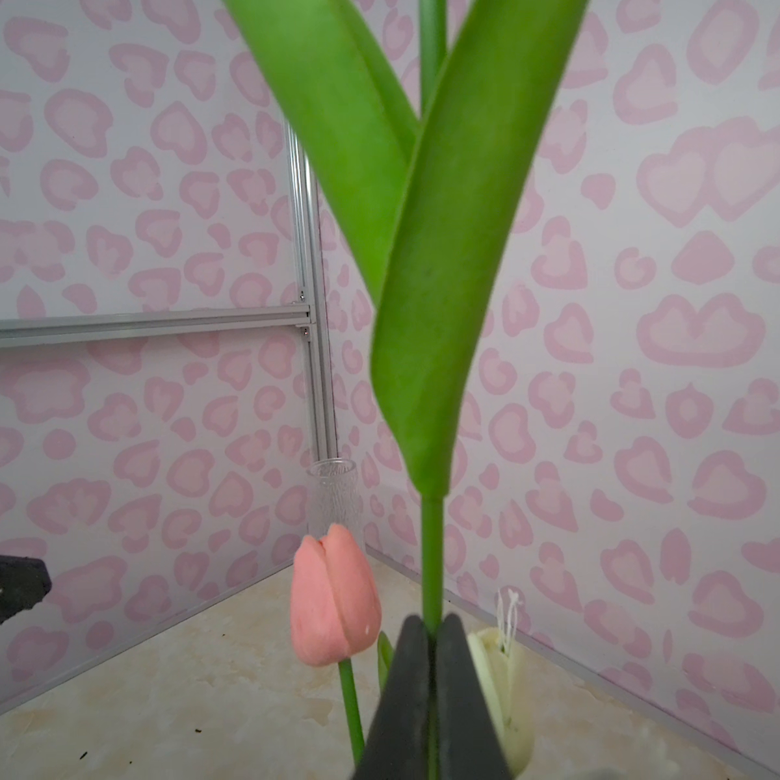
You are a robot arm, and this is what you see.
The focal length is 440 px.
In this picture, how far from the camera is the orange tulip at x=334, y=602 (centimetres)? 15.7cm
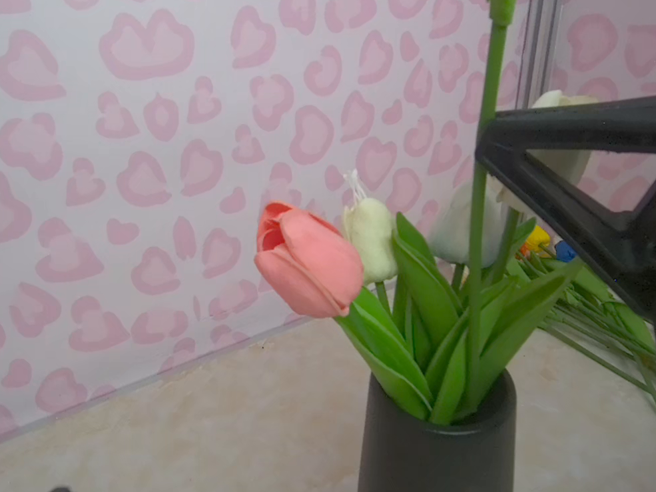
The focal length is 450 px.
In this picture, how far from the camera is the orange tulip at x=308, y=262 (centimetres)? 15.2cm
